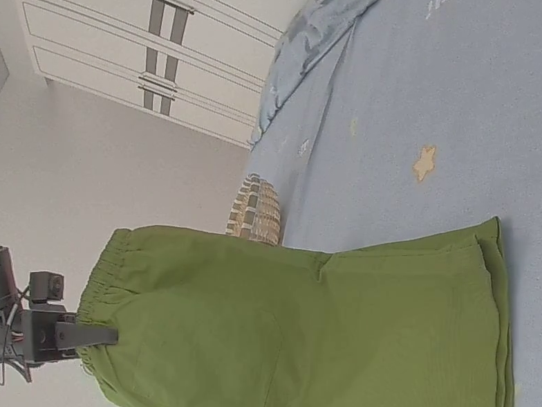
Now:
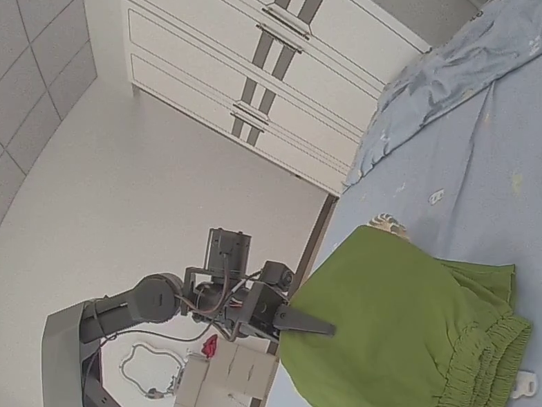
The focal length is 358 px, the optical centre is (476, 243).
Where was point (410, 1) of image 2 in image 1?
out of view
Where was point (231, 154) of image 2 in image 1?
[147, 127]
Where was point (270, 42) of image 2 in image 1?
[162, 8]
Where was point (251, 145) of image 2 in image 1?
[166, 115]
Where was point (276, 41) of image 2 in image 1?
[168, 5]
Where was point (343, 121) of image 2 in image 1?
[249, 77]
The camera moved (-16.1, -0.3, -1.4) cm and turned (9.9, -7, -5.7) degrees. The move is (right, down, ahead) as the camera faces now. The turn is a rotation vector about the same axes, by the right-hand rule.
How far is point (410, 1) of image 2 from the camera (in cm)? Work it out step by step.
In image 1: out of view, so can't triangulate
Depth ~ 131.2 cm
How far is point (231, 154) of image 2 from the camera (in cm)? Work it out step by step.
In image 1: (147, 127)
Lens distortion: too large to triangulate
Depth ~ 303.2 cm
